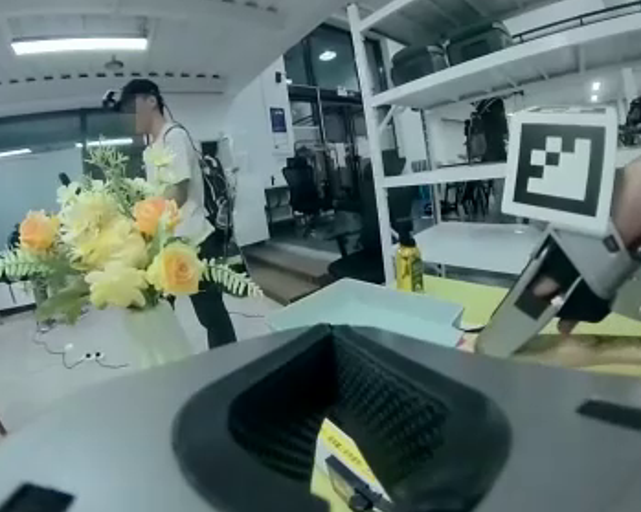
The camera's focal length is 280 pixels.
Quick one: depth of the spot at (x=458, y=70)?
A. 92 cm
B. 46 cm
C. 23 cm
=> A
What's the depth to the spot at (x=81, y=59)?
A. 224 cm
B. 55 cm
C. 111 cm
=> A
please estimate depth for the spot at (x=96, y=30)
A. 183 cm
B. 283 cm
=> A
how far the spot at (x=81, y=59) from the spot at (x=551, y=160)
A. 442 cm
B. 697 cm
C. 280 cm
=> A
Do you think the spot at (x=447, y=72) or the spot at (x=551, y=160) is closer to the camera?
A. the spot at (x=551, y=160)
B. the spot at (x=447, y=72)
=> A
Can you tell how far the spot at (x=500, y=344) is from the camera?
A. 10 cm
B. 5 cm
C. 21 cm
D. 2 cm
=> C
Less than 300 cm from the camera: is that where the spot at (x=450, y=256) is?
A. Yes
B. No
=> A
